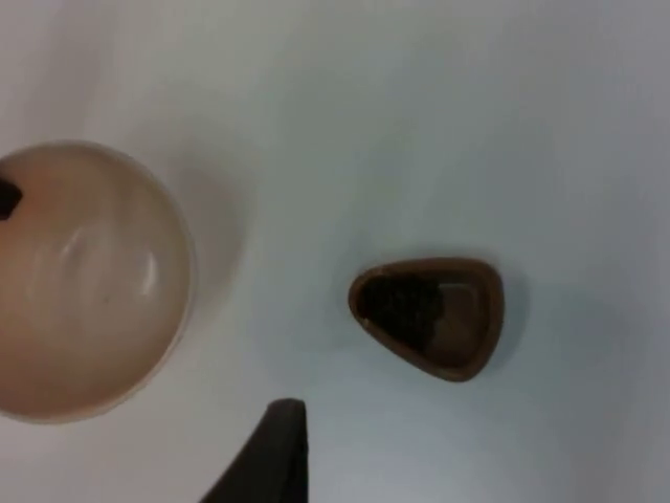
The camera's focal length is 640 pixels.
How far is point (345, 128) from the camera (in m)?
0.443
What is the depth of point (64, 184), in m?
0.382
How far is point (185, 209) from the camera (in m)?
0.452
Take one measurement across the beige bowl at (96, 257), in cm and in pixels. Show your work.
Real size ≈ 15.1 cm
Edge pixels: (97, 146), (97, 413)
Size in the image = 413 − 146 = 267 px
